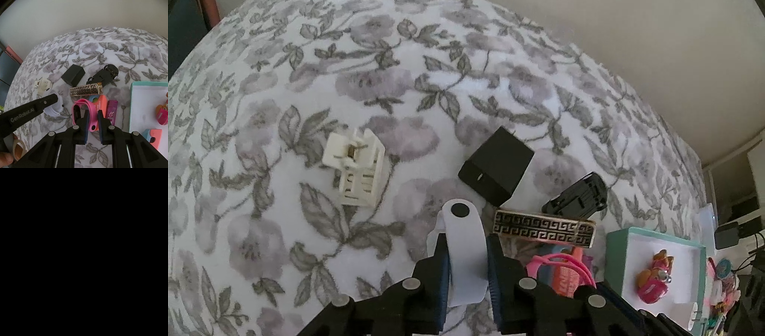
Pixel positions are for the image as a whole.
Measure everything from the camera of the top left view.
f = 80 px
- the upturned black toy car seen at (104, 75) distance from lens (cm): 16
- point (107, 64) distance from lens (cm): 20
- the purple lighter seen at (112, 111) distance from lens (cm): 13
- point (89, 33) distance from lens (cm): 32
